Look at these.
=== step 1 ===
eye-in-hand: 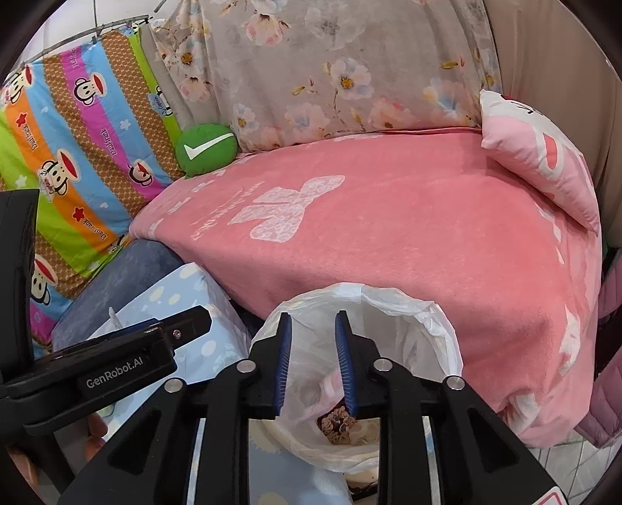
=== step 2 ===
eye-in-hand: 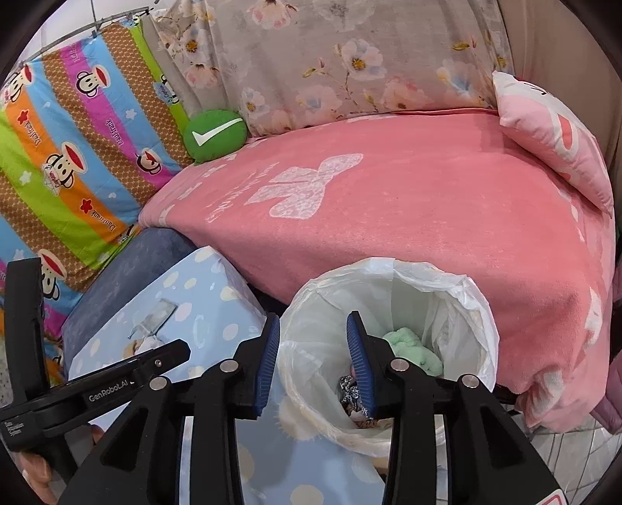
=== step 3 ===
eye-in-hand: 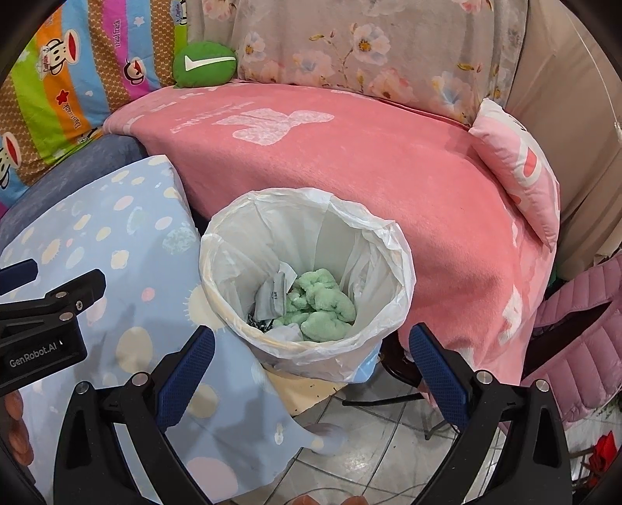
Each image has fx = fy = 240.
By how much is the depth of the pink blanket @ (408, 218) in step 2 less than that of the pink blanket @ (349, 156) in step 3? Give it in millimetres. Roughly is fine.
66 millimetres
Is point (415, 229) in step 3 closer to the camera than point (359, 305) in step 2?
Yes
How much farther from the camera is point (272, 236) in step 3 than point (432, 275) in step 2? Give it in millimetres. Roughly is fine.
119 millimetres
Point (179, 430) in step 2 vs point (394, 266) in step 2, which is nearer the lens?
Point (179, 430) in step 2
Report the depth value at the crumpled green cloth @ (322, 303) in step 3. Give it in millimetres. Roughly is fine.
About 398 millimetres
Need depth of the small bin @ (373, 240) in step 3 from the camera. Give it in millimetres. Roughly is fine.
About 324 millimetres
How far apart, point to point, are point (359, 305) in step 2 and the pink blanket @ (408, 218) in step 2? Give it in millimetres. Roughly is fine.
About 155 millimetres
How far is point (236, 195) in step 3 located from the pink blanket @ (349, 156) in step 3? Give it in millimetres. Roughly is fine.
About 235 millimetres
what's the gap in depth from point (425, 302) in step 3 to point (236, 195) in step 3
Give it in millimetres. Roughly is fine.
About 108 millimetres
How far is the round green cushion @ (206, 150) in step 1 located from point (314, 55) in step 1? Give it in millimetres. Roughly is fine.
About 753 millimetres
